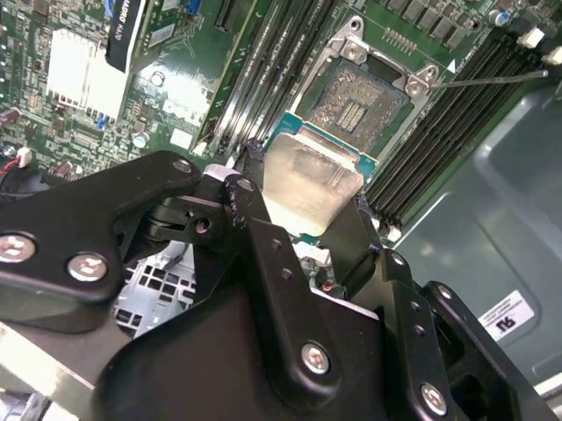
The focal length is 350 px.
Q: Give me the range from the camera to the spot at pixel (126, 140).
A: 24.3 centimeters
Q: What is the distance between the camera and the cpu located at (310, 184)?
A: 14.6 centimeters
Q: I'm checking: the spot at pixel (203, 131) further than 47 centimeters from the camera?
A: nope
